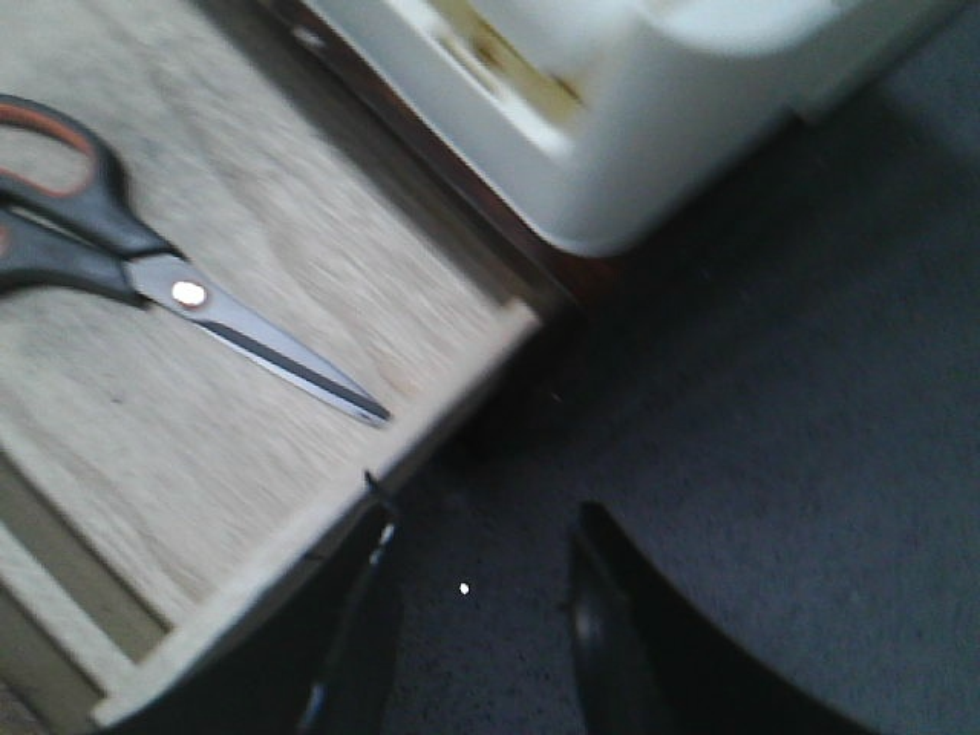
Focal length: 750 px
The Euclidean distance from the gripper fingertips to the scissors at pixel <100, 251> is 0.197 meters.
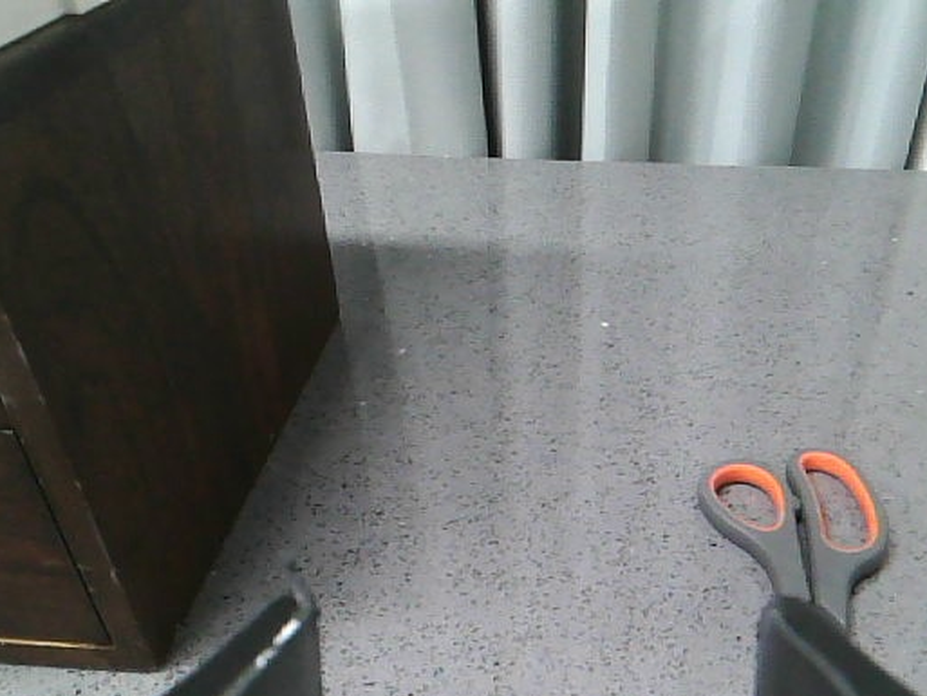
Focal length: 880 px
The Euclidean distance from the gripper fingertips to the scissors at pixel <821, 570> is 0.263 meters.
